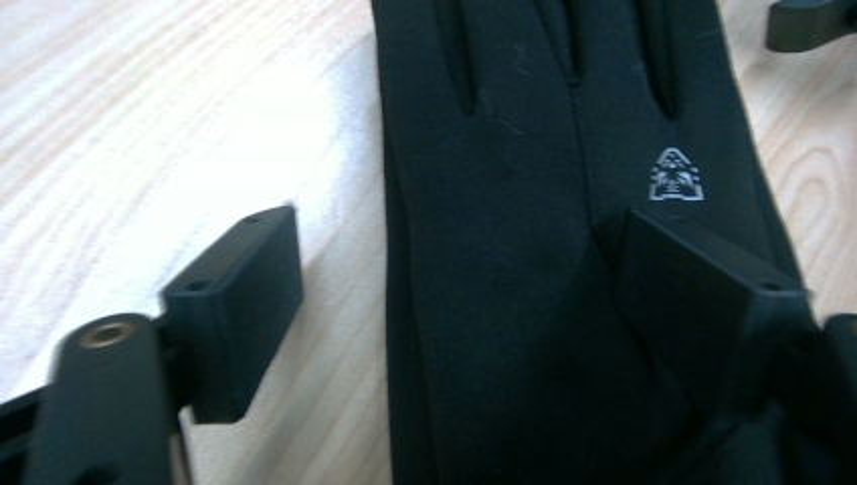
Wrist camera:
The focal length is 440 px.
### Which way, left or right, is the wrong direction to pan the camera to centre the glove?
Left

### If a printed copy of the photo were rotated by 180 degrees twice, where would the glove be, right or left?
Right

